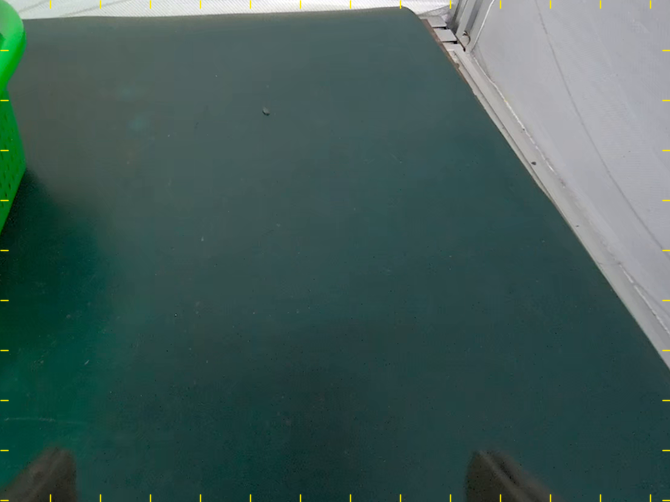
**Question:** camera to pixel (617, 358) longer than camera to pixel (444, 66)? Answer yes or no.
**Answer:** no

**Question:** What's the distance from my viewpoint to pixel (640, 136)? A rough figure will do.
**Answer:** 34 centimetres

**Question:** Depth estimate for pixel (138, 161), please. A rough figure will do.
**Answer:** 29 centimetres

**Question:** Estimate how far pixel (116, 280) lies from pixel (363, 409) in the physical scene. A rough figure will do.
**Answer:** 16 centimetres

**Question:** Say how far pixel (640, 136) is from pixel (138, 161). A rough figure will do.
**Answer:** 37 centimetres

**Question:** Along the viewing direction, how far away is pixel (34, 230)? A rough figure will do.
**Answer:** 24 centimetres

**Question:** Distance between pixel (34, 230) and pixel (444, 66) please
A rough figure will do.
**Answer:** 40 centimetres

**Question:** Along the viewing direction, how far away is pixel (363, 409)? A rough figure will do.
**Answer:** 22 centimetres

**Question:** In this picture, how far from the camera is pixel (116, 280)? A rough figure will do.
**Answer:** 23 centimetres

